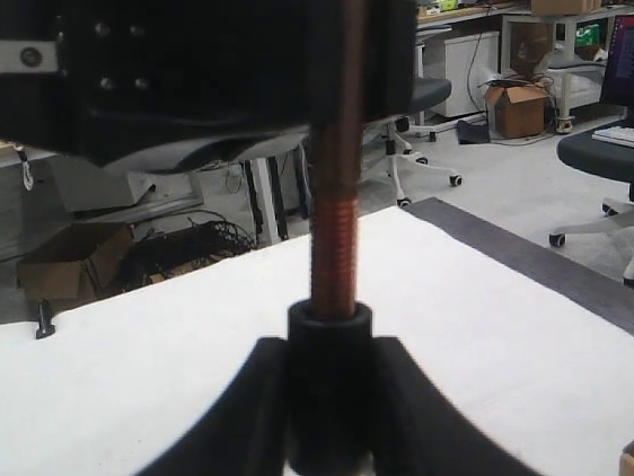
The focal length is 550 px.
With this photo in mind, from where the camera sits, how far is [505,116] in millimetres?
3258

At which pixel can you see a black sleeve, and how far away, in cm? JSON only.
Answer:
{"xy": [327, 403], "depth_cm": 10.5}

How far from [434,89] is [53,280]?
1.797 meters

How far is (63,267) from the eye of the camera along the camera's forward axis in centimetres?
199.7

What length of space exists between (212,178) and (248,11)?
3.324 metres

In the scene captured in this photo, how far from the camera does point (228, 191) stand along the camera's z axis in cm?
311.2

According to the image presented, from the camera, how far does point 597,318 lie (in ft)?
1.856

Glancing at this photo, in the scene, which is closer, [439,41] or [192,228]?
[192,228]

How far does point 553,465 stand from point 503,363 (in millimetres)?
117

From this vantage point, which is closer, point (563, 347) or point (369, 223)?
point (563, 347)

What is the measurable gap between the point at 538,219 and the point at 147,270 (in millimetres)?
1595

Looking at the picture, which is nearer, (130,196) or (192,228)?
(192,228)

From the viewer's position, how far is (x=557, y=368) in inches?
19.97

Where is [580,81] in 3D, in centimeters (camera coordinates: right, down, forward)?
(154.2, -91.5, 322.5)

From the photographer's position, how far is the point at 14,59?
131 mm

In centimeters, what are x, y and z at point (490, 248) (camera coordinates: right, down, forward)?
(22.7, 1.4, 72.3)

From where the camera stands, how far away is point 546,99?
3.221m

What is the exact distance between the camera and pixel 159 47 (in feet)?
0.389
